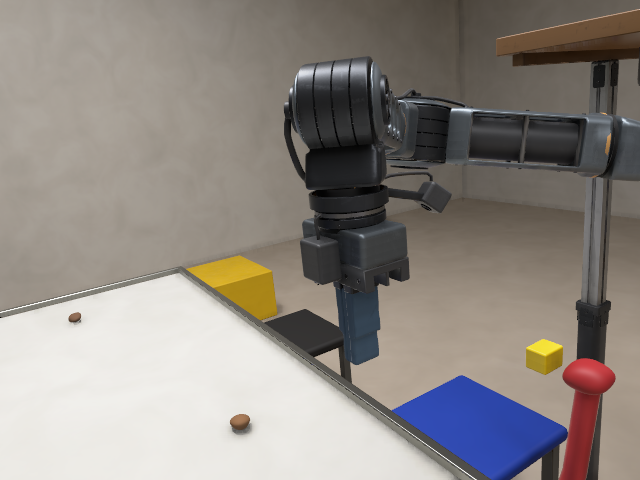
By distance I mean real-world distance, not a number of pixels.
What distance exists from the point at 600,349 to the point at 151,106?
459.5 cm

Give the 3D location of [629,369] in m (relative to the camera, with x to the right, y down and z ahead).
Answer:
(1.633, 0.683, 2.595)

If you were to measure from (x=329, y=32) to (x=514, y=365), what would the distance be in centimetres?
441.7

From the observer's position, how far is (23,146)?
4.288 meters

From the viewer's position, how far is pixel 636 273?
3.862 m

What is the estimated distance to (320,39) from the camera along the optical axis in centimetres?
567.3

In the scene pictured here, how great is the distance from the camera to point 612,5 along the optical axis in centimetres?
512.2

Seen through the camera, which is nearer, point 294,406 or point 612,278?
point 294,406

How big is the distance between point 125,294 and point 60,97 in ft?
10.048

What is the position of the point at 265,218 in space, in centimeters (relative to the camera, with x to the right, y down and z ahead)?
(-62.9, -24.8, 567.4)

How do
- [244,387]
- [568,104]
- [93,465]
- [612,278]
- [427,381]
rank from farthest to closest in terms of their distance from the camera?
[568,104] > [612,278] > [427,381] > [244,387] > [93,465]

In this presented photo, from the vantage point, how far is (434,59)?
6.650m

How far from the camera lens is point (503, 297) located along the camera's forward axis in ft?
12.004

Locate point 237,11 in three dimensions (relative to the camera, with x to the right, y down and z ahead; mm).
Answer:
(-855, -2369, 5101)

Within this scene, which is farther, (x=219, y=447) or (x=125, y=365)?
(x=125, y=365)

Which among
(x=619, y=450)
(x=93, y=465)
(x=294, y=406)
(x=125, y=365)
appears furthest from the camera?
(x=619, y=450)

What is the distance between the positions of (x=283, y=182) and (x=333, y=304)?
2278mm

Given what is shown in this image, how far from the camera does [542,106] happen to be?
19.729ft

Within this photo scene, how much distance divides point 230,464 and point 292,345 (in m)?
0.480

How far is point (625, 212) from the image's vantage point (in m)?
5.462

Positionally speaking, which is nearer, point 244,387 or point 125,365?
point 244,387

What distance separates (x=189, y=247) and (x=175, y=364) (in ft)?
12.789

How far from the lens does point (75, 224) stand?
4.612m
